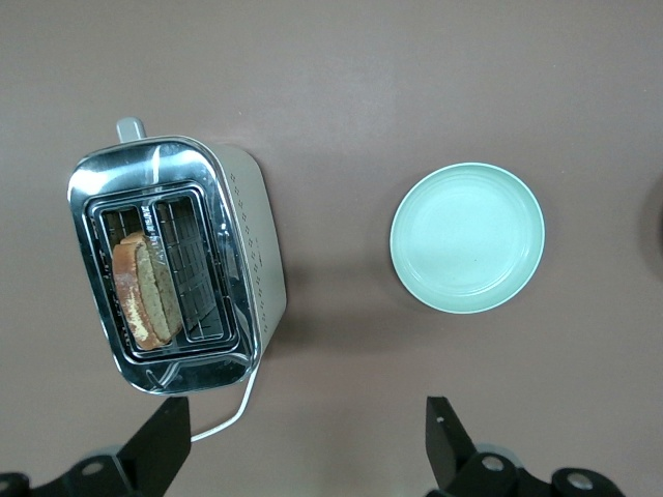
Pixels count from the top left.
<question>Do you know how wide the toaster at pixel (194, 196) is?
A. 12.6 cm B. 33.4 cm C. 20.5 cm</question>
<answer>C. 20.5 cm</answer>
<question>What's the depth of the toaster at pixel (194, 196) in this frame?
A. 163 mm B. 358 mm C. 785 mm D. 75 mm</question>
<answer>B. 358 mm</answer>
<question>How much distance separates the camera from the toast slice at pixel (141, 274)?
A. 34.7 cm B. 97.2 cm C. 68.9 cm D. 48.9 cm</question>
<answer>A. 34.7 cm</answer>
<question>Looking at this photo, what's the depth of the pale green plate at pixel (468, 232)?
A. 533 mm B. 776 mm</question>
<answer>A. 533 mm</answer>
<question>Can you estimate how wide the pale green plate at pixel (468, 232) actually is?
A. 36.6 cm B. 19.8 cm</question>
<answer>B. 19.8 cm</answer>
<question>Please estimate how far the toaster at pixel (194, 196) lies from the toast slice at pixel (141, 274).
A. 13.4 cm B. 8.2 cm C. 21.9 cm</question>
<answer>B. 8.2 cm</answer>
